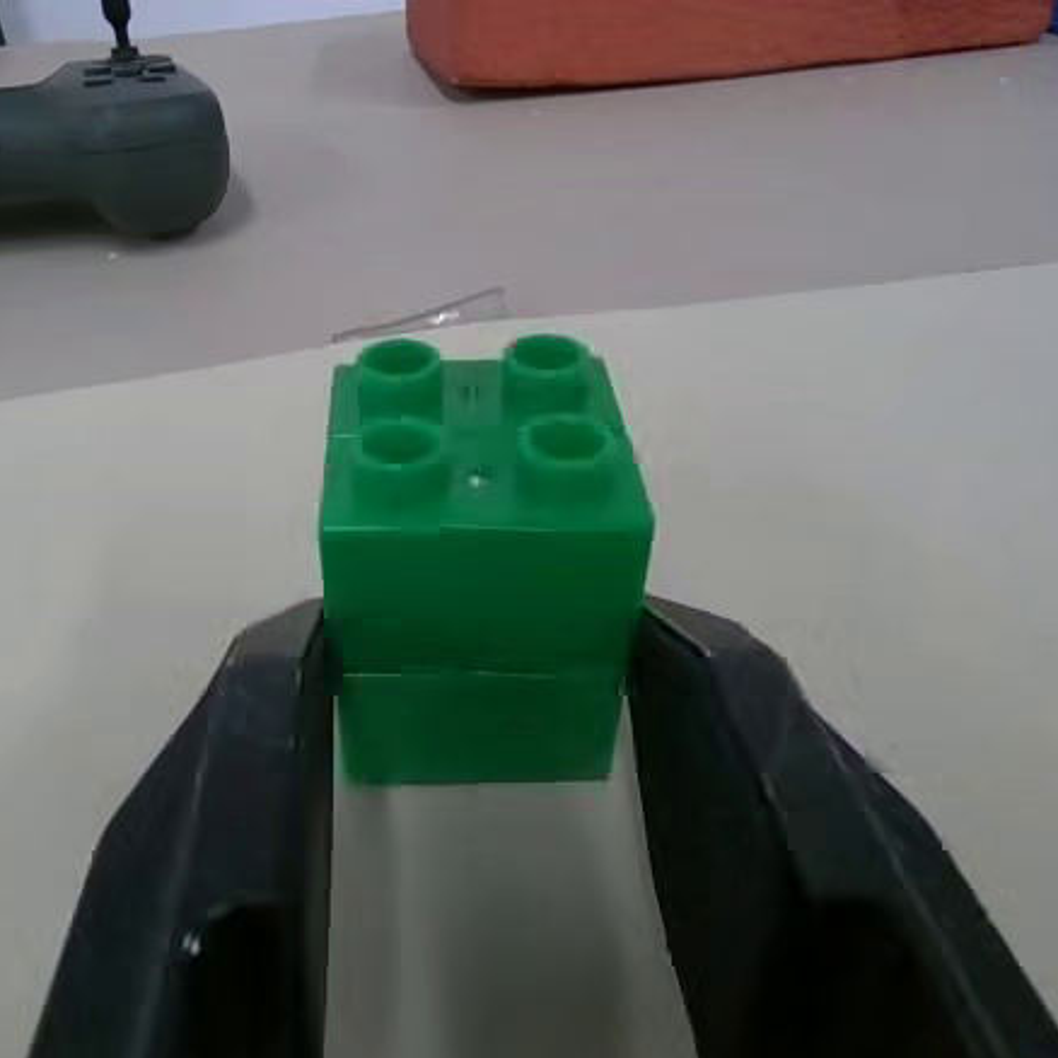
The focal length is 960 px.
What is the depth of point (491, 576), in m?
0.09
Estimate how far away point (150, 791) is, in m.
0.07
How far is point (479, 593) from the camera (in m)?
0.09
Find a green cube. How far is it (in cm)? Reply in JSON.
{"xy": [479, 561], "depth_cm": 8.9}
